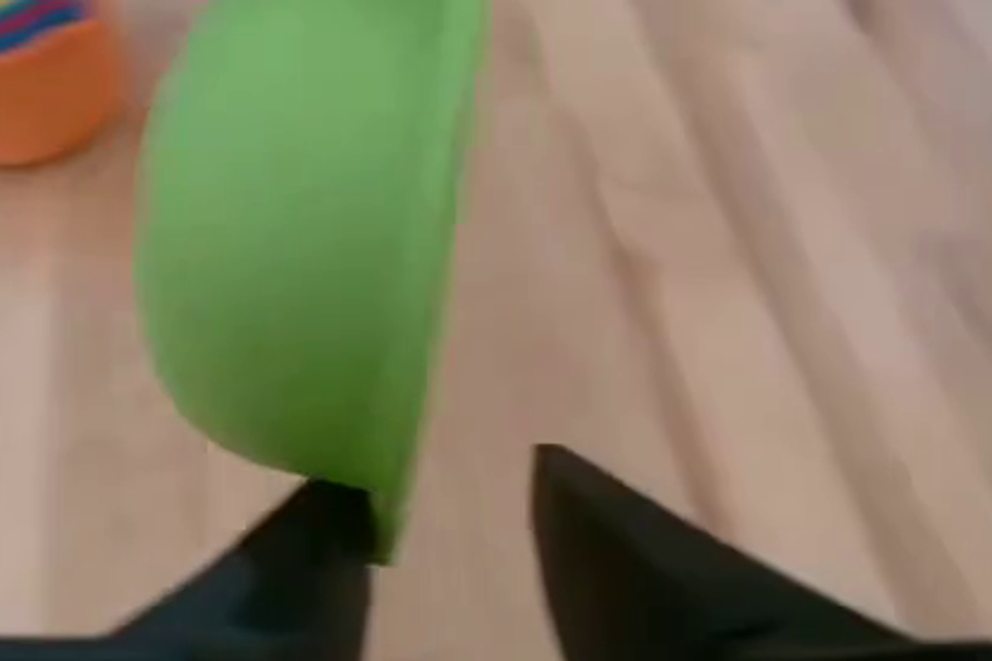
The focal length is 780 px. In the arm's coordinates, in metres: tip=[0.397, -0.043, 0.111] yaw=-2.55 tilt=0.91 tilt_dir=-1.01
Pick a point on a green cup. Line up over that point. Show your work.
Green cup: pixel (308, 130)
Where the gripper would land: (412, 651)
Offset right in the image ≈ -0.019 m
Offset up in the image ≈ 0.021 m
Image right, in the arm's axes = (cos(yaw), sin(yaw)) = (cos(-2.55), sin(-2.55)) = (-0.830, -0.558)
Image up, in the arm's axes = (-sin(yaw), cos(yaw)) = (0.558, -0.830)
Move = offset right · image right + offset up · image up = -0.019 · (-0.830, -0.558) + 0.021 · (0.558, -0.830) = (0.027, -0.007) m
Goal = tip + move = (0.397, -0.043) + (0.027, -0.007) = (0.424, -0.050) m
Distance to move = √(0.027² + (-0.007)²) = 0.028 m
Lined up before moving (within 0.02 m)? 0.028 ≥ 0.02, so no
